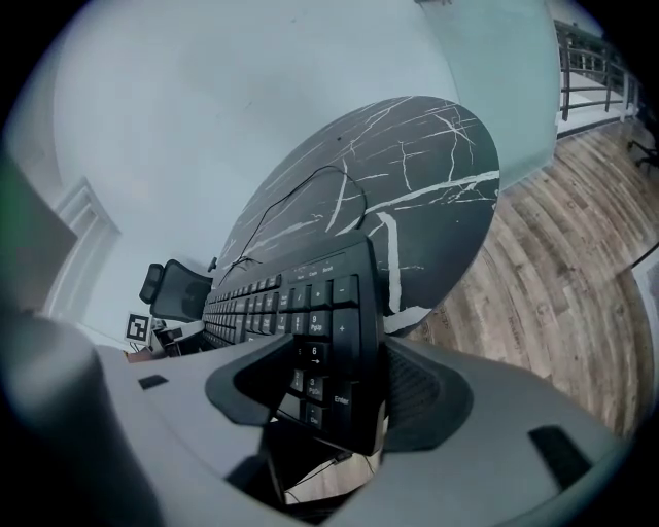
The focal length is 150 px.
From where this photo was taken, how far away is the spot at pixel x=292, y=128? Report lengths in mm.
534
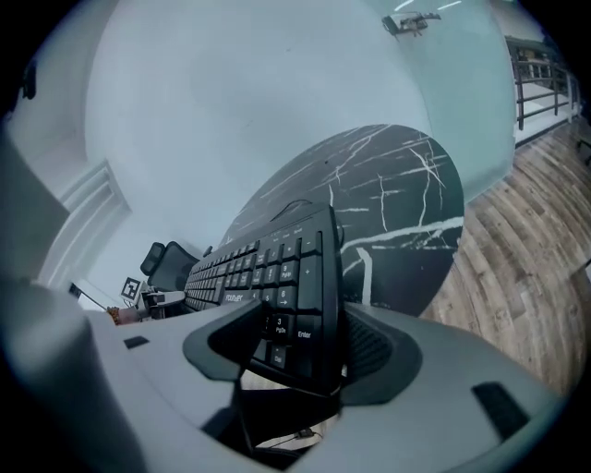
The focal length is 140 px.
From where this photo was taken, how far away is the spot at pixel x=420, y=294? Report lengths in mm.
97
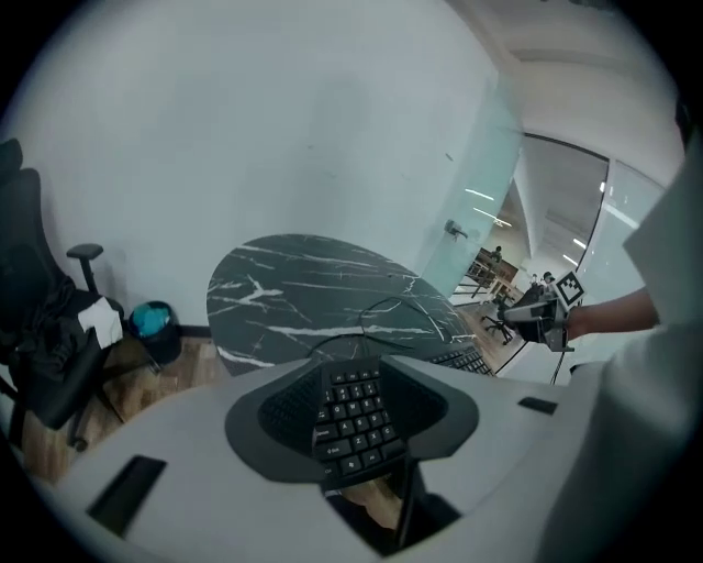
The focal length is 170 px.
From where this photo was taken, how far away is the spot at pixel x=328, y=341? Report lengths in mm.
276
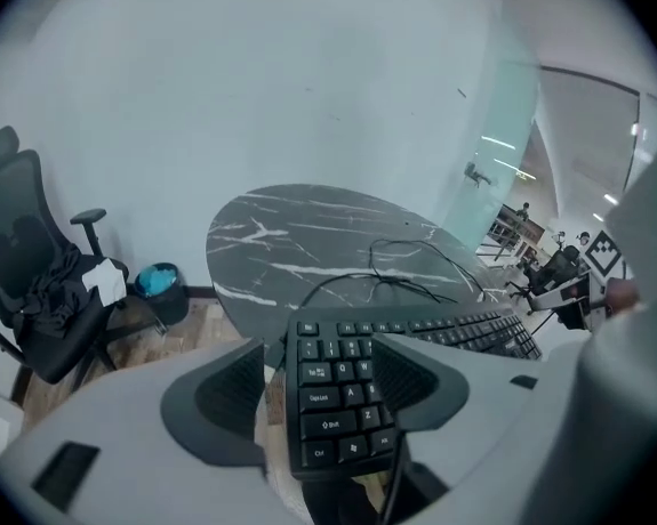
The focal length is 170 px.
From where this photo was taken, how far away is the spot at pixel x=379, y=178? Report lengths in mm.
774
